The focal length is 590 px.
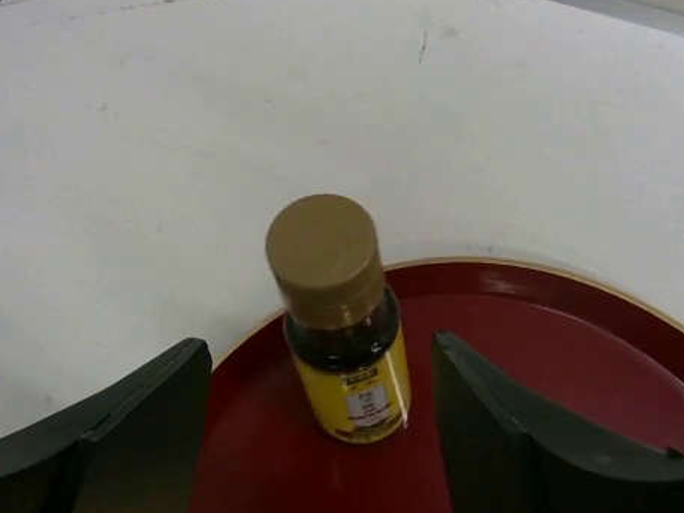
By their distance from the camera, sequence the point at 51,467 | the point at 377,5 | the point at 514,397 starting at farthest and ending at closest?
the point at 377,5, the point at 514,397, the point at 51,467

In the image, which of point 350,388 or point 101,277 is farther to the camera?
point 101,277

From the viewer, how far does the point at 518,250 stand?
30.5 centimetres

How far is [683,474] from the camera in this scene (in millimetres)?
60

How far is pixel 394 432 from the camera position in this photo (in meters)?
0.271

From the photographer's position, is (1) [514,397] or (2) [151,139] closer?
(1) [514,397]

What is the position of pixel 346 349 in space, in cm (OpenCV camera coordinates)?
(0.1, 2.9, 18.2)

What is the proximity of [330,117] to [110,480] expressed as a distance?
288 mm

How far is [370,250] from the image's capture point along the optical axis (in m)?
0.149

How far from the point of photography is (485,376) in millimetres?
110

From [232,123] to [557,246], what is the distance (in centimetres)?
19.8

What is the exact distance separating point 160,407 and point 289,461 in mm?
173

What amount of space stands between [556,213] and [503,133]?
5.6 centimetres

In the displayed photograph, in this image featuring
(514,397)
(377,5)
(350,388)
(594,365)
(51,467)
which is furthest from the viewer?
(377,5)

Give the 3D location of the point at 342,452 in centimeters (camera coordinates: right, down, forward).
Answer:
(0.0, 9.1, 27.0)

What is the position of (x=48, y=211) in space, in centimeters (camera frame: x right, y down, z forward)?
(-17.1, -2.6, 34.0)

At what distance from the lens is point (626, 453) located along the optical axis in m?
0.073

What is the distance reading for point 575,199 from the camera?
31.4 centimetres

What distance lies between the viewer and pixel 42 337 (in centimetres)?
30.8

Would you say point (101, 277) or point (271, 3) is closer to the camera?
point (101, 277)

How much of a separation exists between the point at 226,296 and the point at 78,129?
0.500 ft

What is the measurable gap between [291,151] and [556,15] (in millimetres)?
185

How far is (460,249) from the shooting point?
1.011ft
